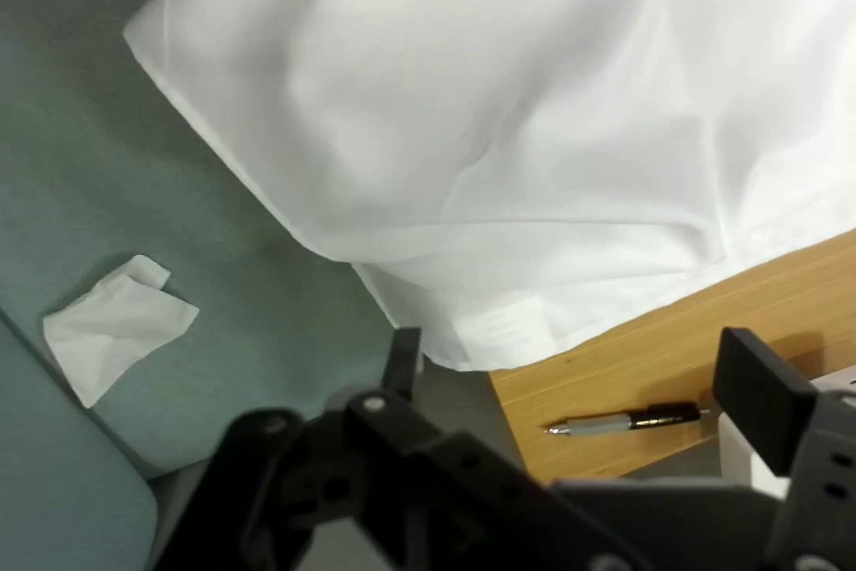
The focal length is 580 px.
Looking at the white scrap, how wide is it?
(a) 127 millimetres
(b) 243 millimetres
a
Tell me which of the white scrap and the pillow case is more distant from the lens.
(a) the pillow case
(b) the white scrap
b
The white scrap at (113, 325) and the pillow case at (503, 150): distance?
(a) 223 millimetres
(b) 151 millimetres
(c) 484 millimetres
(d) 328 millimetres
c
